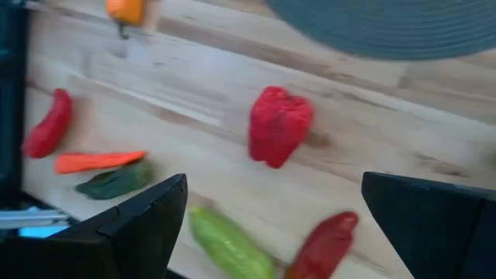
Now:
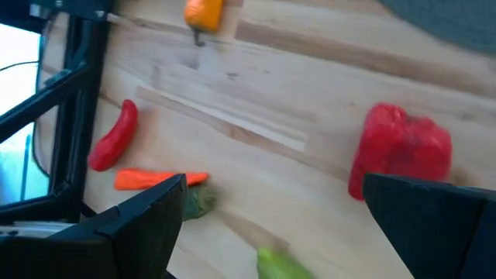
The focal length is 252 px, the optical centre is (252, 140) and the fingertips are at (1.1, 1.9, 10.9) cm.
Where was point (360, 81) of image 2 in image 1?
[257, 69]
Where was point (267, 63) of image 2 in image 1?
[188, 54]
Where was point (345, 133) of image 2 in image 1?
[247, 110]
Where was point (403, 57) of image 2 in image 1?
[286, 51]
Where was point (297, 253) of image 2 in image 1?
[222, 208]
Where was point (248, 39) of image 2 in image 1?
[169, 32]
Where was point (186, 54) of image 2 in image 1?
[113, 44]
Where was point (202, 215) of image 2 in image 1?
[141, 186]
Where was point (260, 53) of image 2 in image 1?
[180, 45]
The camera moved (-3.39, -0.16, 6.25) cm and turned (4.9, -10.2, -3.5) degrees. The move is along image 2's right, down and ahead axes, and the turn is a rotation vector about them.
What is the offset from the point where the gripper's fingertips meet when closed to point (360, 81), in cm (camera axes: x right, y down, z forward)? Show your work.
Same point in image 1: (257, 69)
Lens distortion: small
Corrected for the turn = (257, 69) rotated by (-4.9, 10.2, 3.5) degrees = (306, 92)
Shift in x = 306 - 360 = -54 px
Pixels from centre = 306 - 252 = 54 px
Depth = (focal length * move right - pixels from centre * move ahead) / shift = (252 * (-3.39) - 54 * 6.25) / (-54) = (-854.28 - 337.5) / (-54) = -1191.78 / (-54) = 22.1 cm
Right of the camera = (x - centre x) * depth / focal length = (360 - 252) * 22.1 / 252 = 9.5 cm
Down from the camera = (y - centre y) * depth / focal length = (81 - 140) * 22.1 / 252 = -5.2 cm
From the fingertips = (right, down, depth) - fingertips = (9.5, -5.2, 22.1) - (1.1, 1.9, 10.9) = (8.4, -7.1, 11.2) cm
Between the fingers? no
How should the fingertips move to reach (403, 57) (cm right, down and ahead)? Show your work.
Same point in image 1: (286, 51)
Lens distortion: small
Corrected for the turn = (286, 51) rotated by (-4.9, 10.2, 3.5) degrees = (337, 75)
Shift in x = 337 - 403 = -66 px
Pixels from centre = 337 - 252 = 85 px
Depth = (focal length * move right - pixels from centre * move ahead) / shift = (252 * (-3.39) - 85 * 6.25) / (-66) = (-854.28 - 531.25) / (-66) = -1385.53 / (-66) = 21.0 cm
Right of the camera ≈ 12.8 cm
Down from the camera ≈ -6.9 cm
From the fingertips = (right, down, depth) - fingertips = (12.8, -6.9, 21.0) - (1.1, 1.9, 10.9) = (11.7, -8.8, 10.1) cm
Between the fingers? no
